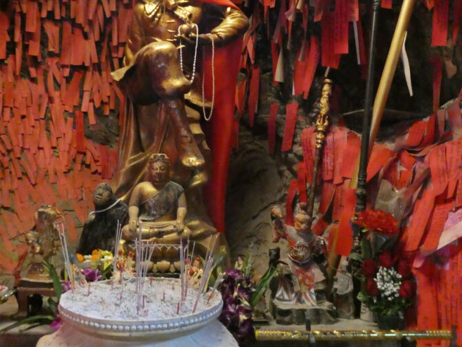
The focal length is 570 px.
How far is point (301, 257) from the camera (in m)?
1.558
